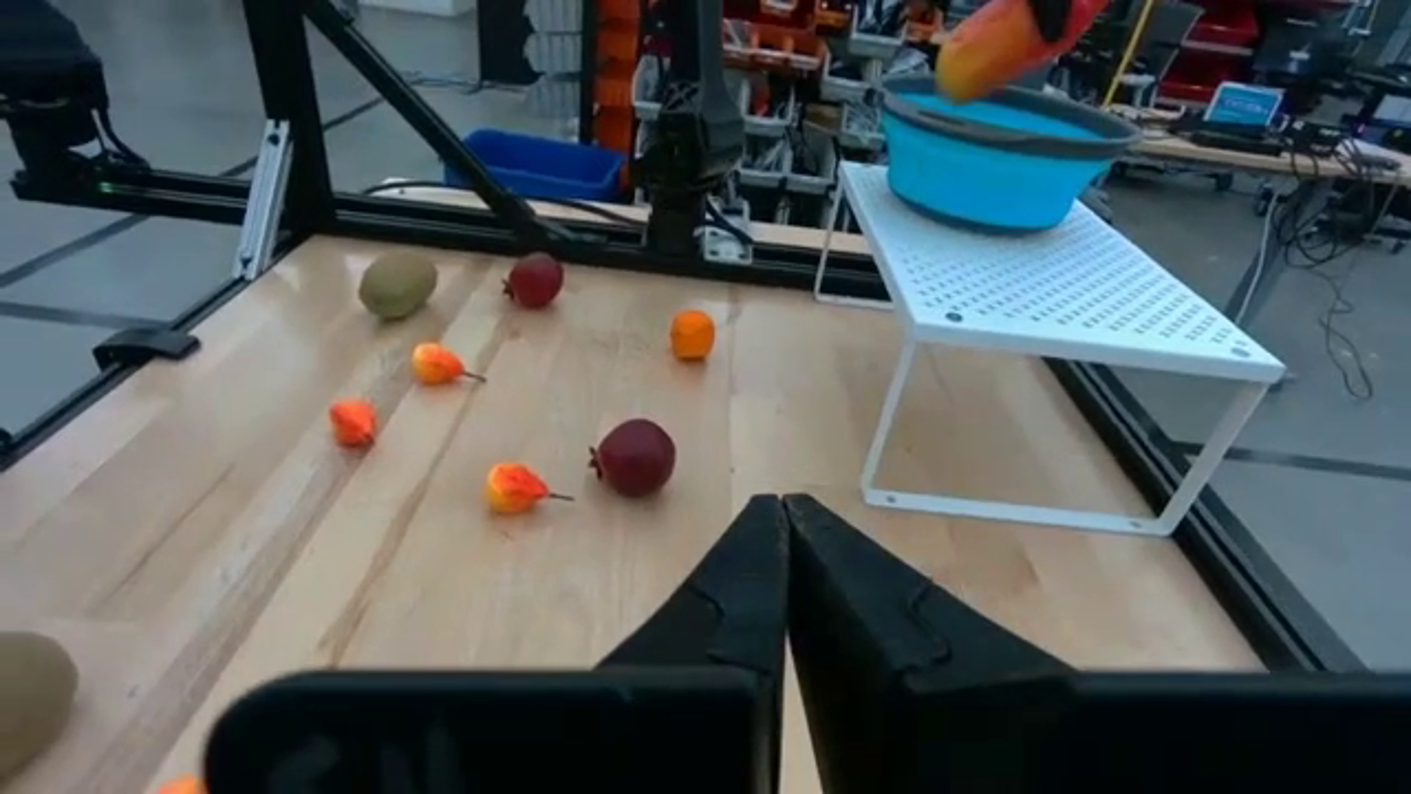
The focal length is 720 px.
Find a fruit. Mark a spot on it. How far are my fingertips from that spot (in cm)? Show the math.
Where the fingertips would meet: at (778, 523), depth ≈ 10.9 cm
Fruit: at (633, 455), depth ≈ 42.9 cm
Forward = object depth - fingertip depth = 42.9 - 10.9 = 32.0 cm
Right of the fingertips ≈ -5.6 cm
Down from the fingertips ≈ 1.3 cm
Distance = sqrt(forward^2 + right^2 + down^2) = sqrt(32.0^2 + (-5.6)^2 + 1.3^2) = 32.5 cm
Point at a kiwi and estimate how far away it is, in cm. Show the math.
Location: (400, 276)
Opposite edges: (370, 311), (423, 258)
Apparent size = sqrt((423 - 370)^2 + (311 - 258)^2) = 75 px
True size ≈ 6.3 cm
Depth = focal length * true size / apparent size = 720 * 6.3 / 75 = 60.5 cm
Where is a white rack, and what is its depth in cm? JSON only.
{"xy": [1054, 294], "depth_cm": 44.7}
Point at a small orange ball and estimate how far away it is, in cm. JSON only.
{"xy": [693, 327], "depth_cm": 57.9}
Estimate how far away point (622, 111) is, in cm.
256.6
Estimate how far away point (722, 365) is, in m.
0.592
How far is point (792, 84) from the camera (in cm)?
213.7
